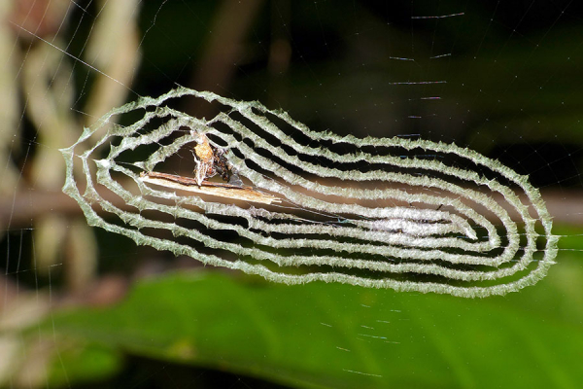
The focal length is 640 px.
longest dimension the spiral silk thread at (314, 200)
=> 0.051 m
